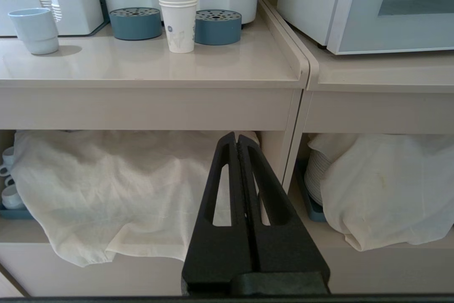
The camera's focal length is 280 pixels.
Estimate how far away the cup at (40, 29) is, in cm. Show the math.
True size: about 7.3 cm
Edge pixels: (17, 36), (55, 25)
Apparent size = sqrt((55 - 17)^2 + (36 - 25)^2) = 40 px
Depth = focal length * true size / apparent size = 280 * 7.3 / 40 = 51.1 cm
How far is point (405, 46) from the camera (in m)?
0.53
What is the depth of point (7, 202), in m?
0.81
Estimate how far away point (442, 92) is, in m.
0.46
